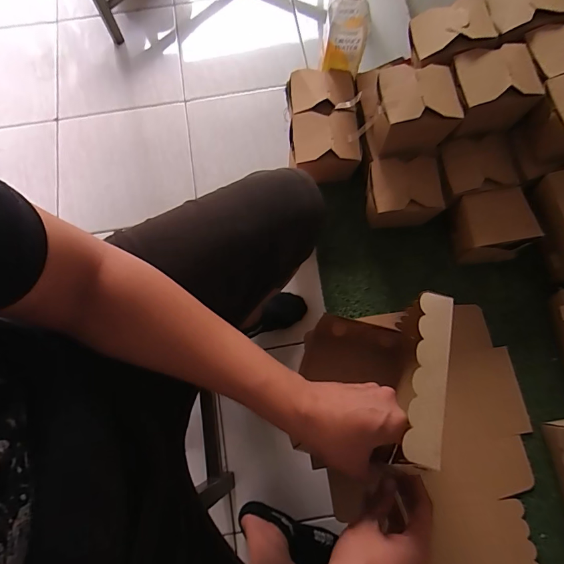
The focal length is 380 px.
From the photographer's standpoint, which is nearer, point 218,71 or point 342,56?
point 342,56

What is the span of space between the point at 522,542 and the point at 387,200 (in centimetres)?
49.2

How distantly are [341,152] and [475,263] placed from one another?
0.881ft

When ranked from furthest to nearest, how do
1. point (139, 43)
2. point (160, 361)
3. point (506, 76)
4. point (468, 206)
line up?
point (139, 43) > point (468, 206) > point (506, 76) > point (160, 361)

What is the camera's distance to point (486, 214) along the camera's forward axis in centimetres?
55.1

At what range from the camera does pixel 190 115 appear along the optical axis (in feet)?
4.058

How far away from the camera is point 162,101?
1237mm

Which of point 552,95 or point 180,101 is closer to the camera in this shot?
point 552,95

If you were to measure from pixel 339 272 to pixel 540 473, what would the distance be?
388 millimetres

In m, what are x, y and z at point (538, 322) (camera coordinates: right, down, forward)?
(0.381, 0.060, 0.569)

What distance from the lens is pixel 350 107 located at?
22.65 inches

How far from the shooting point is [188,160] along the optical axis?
120.9 cm

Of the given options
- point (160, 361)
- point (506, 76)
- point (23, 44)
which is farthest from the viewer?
point (23, 44)

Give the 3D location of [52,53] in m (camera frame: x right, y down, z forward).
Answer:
(-0.790, -0.787, 1.320)

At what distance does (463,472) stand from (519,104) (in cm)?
49.7

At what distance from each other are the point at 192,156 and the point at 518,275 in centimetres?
98.0

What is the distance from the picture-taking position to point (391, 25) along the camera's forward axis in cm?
131.1

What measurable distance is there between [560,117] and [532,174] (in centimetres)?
8.0

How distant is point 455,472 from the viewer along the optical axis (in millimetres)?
529

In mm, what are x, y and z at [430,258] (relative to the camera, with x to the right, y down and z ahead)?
(233, -36, 605)

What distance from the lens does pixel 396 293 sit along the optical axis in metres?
0.598

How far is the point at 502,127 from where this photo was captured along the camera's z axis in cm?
54.4

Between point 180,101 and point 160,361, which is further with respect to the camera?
point 180,101
